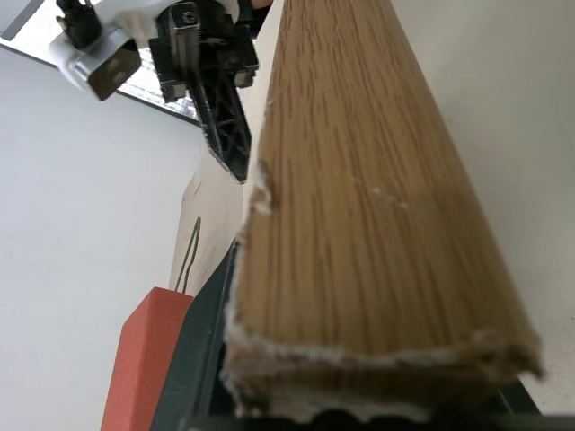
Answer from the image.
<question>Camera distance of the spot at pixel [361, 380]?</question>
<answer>about 5.9 centimetres</answer>
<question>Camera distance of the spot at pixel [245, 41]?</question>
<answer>about 22.3 centimetres</answer>
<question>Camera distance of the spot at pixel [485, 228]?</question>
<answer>about 8.9 centimetres</answer>
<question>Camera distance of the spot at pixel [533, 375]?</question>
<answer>about 9.3 centimetres</answer>
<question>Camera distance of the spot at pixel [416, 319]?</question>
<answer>about 6.1 centimetres</answer>
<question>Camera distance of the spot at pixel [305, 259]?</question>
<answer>about 6.2 centimetres</answer>
